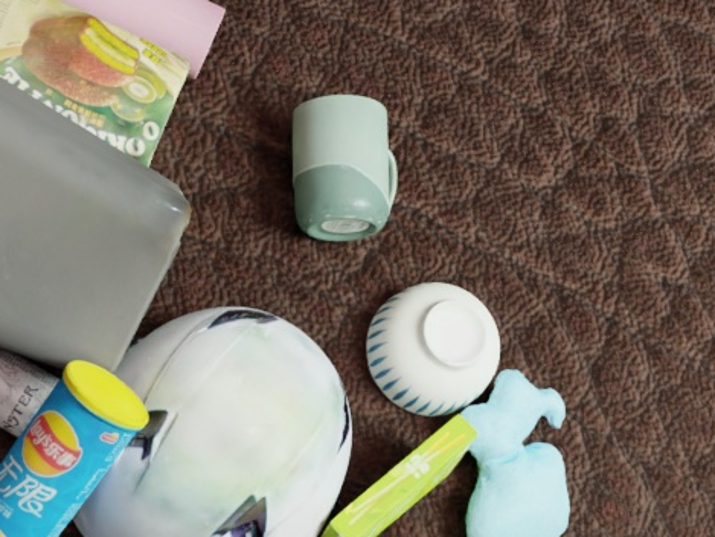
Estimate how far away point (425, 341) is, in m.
1.176
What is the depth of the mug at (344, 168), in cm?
121.6
